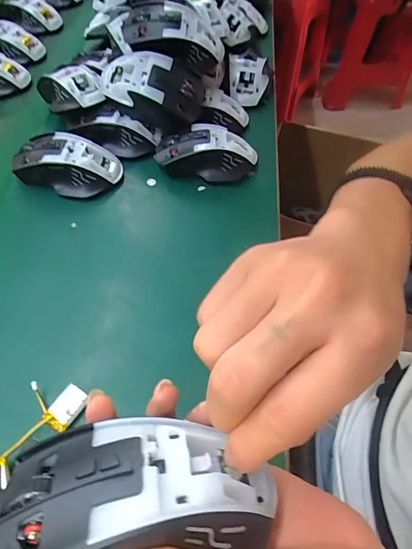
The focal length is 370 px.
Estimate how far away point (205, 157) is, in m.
0.412
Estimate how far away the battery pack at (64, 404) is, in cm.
28.5
